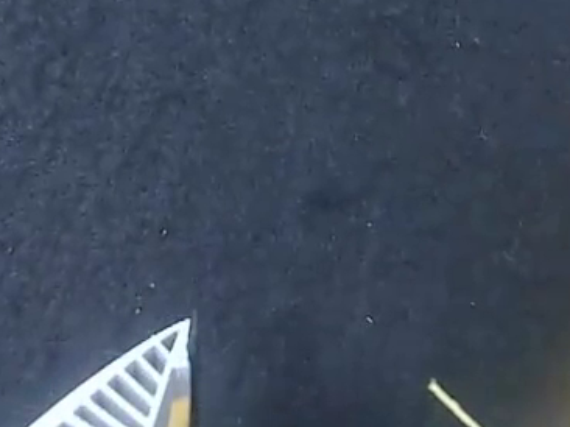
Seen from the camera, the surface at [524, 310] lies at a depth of 0.170 meters.
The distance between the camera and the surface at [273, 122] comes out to 0.178 meters.
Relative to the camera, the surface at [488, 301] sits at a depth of 0.170 meters.
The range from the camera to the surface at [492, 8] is 0.199 meters.
